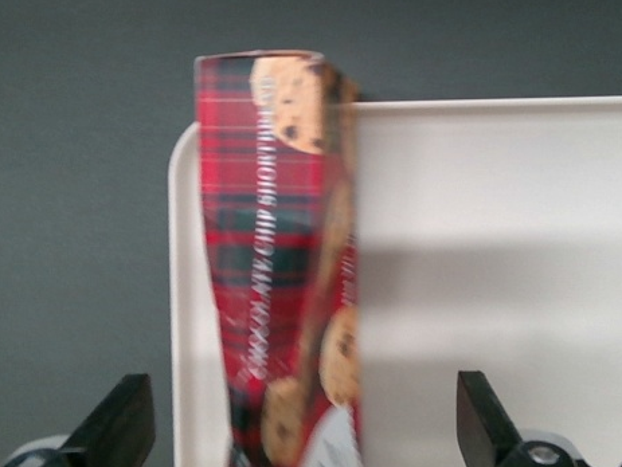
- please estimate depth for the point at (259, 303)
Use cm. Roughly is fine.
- 16 centimetres from the camera.
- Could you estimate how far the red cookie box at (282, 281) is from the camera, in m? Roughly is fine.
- I'd say 0.16 metres.
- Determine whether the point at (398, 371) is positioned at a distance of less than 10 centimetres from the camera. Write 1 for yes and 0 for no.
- 0
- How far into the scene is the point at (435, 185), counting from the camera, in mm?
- Roughly 249 millimetres.
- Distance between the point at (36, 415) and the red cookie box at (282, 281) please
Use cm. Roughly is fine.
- My estimate is 21 centimetres.
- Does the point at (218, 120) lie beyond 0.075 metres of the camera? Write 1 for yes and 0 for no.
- 1
